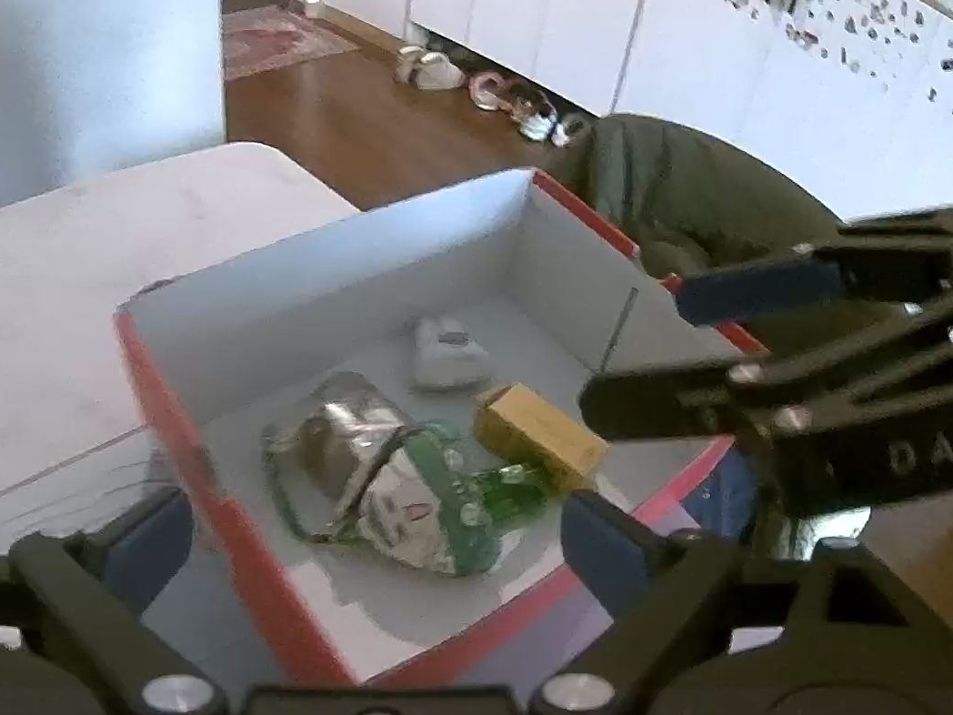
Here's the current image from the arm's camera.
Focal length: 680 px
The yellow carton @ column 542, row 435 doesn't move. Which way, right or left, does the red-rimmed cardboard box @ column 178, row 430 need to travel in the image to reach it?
right
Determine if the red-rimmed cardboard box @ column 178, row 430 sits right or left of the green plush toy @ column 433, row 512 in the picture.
left
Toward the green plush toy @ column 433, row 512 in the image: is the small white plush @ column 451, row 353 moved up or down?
down
